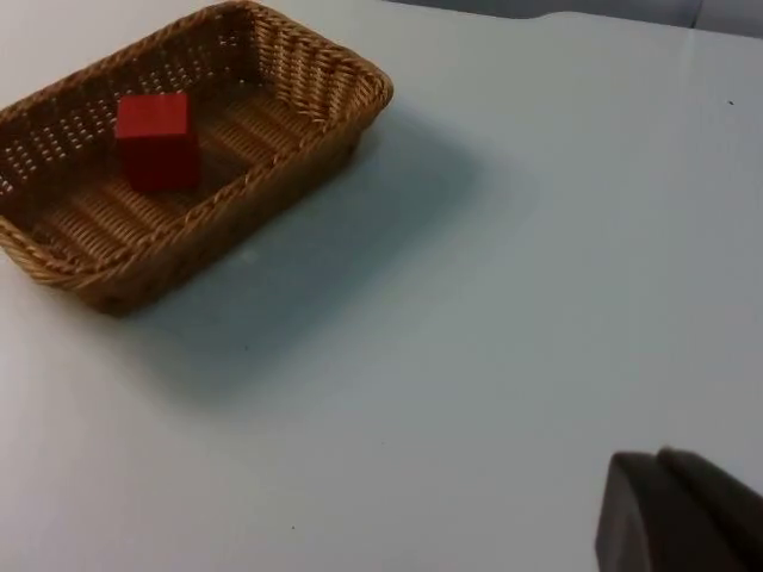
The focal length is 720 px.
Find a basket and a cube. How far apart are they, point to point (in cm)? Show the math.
Basket: pixel (237, 192), depth ≈ 48.3 cm
Cube: pixel (155, 141), depth ≈ 52.4 cm
Difference across the image ≈ 7.9 cm
Depth difference = 52.4 - 48.3 = 4.1 cm
Distance = sqrt(difference across the image^2 + depth difference^2) = sqrt(7.9^2 + 4.1^2) = 8.9 cm
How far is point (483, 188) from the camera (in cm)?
57.7
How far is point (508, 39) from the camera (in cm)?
72.0
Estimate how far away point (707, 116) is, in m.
0.64
